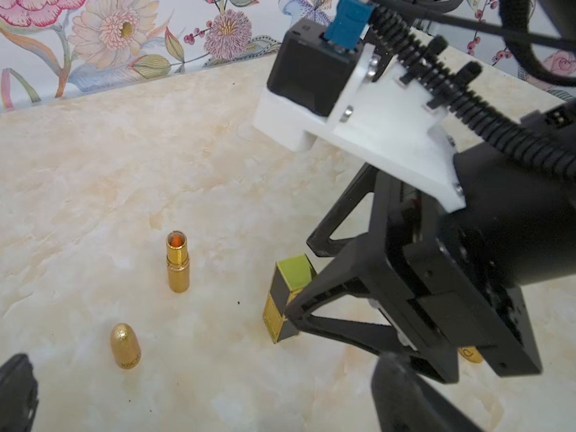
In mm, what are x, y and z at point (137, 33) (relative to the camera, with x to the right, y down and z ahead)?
(-232, -264, 475)

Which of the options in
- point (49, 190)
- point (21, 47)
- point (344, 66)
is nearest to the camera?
point (344, 66)

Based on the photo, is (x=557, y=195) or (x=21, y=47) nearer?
(x=557, y=195)

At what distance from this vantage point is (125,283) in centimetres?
28.9

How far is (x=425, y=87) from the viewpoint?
14.7cm

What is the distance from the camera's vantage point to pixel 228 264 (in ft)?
1.06

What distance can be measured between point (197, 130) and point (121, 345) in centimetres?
28.4

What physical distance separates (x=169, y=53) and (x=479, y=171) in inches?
20.38

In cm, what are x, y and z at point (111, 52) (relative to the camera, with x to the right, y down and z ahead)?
(-27.1, -23.6, 46.8)

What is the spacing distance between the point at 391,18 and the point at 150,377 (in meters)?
0.26

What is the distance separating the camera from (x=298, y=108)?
14.3 centimetres

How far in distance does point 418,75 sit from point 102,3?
471mm

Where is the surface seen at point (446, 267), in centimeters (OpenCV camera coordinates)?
(5.1, 1.5, 13.8)

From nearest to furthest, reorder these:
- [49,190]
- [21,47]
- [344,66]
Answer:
[344,66] < [49,190] < [21,47]

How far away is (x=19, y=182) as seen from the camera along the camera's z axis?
0.33m

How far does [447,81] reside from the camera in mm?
142

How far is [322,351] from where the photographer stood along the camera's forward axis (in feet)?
0.97

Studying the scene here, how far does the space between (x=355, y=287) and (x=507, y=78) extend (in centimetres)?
64.6

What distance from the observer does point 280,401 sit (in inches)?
10.45

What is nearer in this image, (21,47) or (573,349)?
(573,349)

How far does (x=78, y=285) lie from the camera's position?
0.910 ft

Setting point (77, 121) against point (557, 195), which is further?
point (77, 121)

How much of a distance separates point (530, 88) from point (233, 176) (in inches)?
20.79
